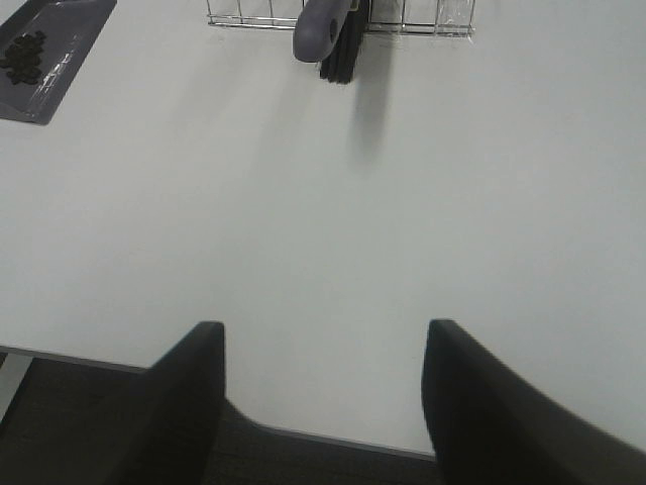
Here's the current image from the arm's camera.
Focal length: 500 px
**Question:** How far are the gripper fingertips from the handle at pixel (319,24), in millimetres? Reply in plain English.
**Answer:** From the fingertips, the distance to the handle at pixel (319,24) comes to 285 millimetres.

